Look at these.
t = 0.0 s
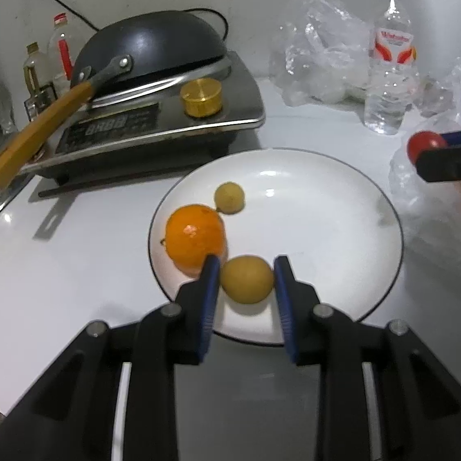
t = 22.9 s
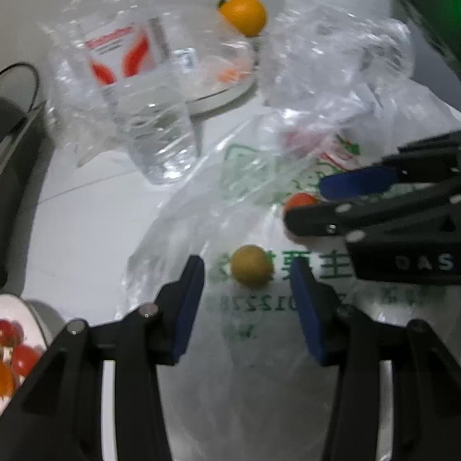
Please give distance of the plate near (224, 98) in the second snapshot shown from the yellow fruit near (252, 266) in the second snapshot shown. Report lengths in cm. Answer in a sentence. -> The Euclidean distance from the plate near (224, 98) in the second snapshot shown to the yellow fruit near (252, 266) in the second snapshot shown measures 22.7 cm.
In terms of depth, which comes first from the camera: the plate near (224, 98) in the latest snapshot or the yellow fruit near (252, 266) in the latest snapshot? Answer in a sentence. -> The plate near (224, 98) in the latest snapshot and the yellow fruit near (252, 266) in the latest snapshot differ in depth, and the closer of them is the yellow fruit.
